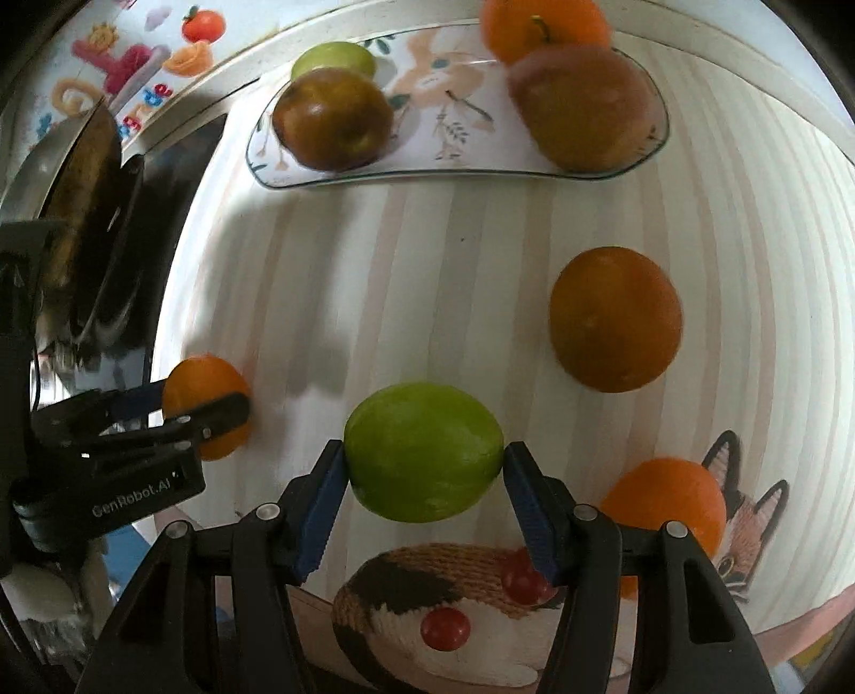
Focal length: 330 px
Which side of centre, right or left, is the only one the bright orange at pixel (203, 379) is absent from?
right

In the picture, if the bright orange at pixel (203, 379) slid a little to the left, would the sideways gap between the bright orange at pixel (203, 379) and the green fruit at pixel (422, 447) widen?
yes

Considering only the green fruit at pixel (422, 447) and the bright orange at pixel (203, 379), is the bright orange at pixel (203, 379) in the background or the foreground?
the background

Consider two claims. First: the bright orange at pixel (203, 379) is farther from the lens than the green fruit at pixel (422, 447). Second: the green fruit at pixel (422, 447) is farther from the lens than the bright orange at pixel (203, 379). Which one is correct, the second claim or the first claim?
the first claim

